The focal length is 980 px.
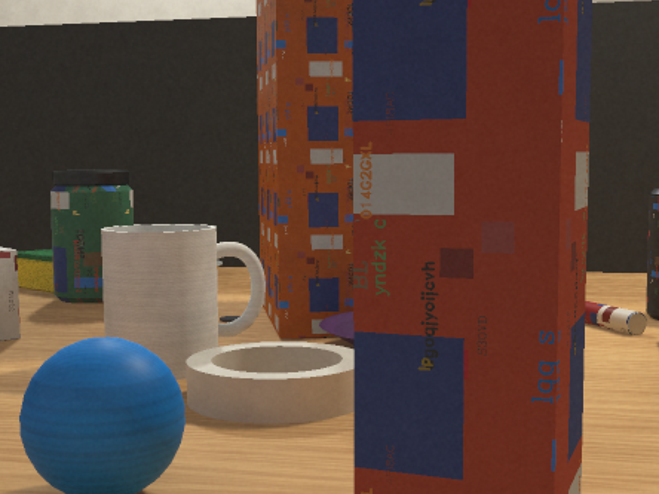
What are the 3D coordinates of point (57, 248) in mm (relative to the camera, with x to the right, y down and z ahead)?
(-264, 2, 945)

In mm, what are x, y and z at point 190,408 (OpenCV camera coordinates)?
(-78, 91, 545)

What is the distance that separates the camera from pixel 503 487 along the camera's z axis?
12.36 inches

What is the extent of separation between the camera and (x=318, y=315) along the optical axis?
0.754 meters

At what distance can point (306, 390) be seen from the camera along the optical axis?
516 millimetres

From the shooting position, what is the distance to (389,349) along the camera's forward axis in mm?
324

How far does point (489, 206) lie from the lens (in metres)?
0.308

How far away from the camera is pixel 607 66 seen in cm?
114.4

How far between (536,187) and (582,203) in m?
0.054

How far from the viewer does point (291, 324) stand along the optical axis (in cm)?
75.2

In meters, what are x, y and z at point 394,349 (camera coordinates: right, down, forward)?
(0.021, 0.034, 0.324)

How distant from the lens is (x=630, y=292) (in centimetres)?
99.4

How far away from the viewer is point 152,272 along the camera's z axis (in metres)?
0.607
